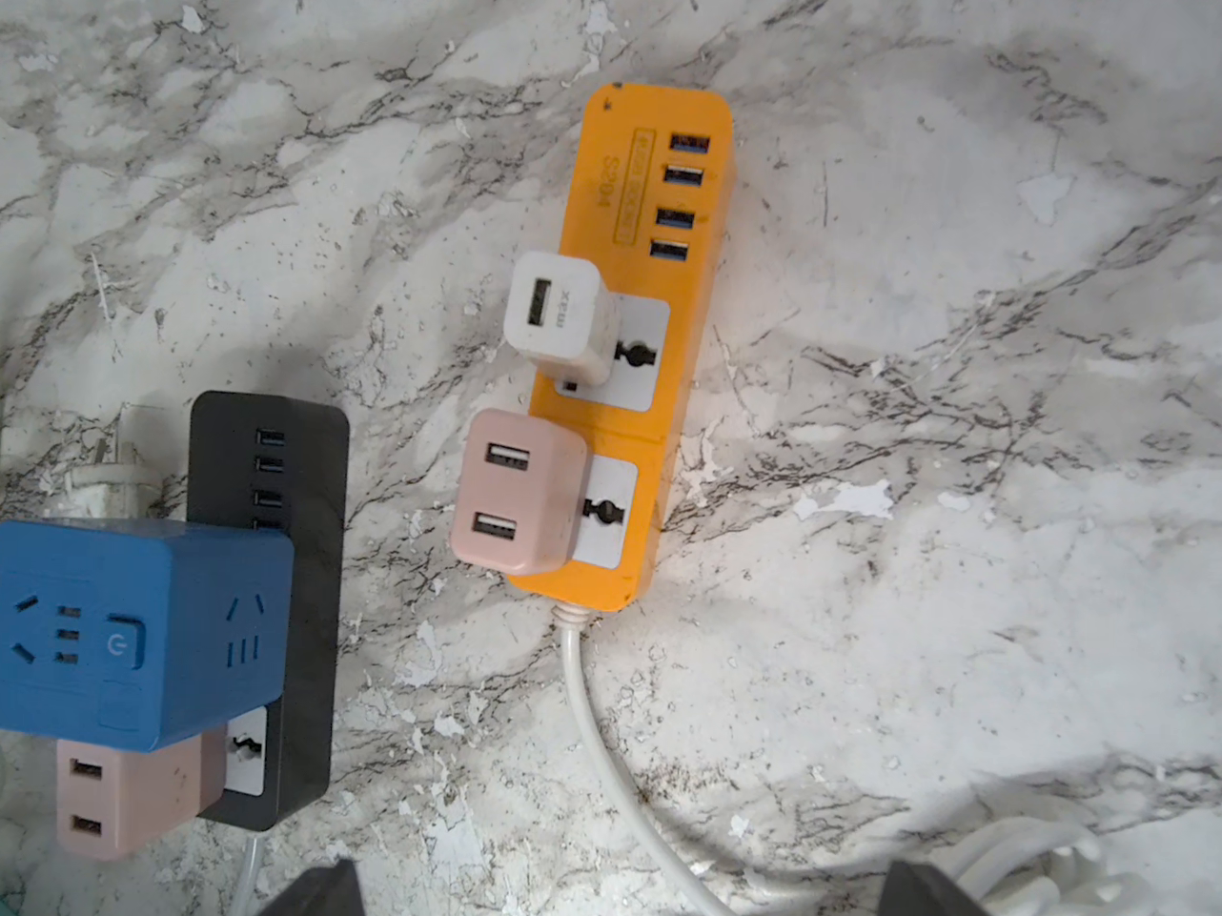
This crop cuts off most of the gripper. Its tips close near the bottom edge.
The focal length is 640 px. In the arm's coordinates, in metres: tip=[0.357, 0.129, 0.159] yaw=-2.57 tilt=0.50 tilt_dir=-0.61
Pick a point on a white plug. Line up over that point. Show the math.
White plug: pixel (561, 324)
Spot straight below the gripper: (684, 687)
Gap right in the image ≈ -0.030 m
Gap up in the image ≈ 0.107 m
Image right, in the arm's axes = (cos(yaw), sin(yaw)) = (cos(-2.57), sin(-2.57)) = (-0.841, -0.541)
Image up, in the arm's axes = (-sin(yaw), cos(yaw)) = (0.541, -0.841)
Move = gap right * image right + gap up * image up = -0.030 * (-0.841, -0.541) + 0.107 * (0.541, -0.841) = (0.083, -0.074) m
Target = tip + move = (0.357, 0.129) + (0.083, -0.074) = (0.440, 0.055) m
Distance to move = sqrt(0.083^2 + (-0.074)^2) = 0.111 m
Lined up before moving (within 0.02 m)? 0.111 >= 0.02, so no
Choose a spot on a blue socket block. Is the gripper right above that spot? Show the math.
Blue socket block: pixel (135, 618)
Spot straight below the gripper: (684, 687)
Gap right in the image ≈ -0.152 m
Gap up in the image ≈ 0.029 m
Image right, in the arm's axes = (cos(yaw), sin(yaw)) = (cos(-2.57), sin(-2.57)) = (-0.841, -0.541)
Image up, in the arm's axes = (-sin(yaw), cos(yaw)) = (0.541, -0.841)
Move = gap right * image right + gap up * image up = -0.152 * (-0.841, -0.541) + 0.029 * (0.541, -0.841) = (0.144, 0.058) m
Target = tip + move = (0.357, 0.129) + (0.144, 0.058) = (0.501, 0.187) m
Distance to move = sqrt(0.144^2 + 0.058^2) = 0.155 m
Lined up (within 0.02 m)? 0.155 >= 0.02, so no
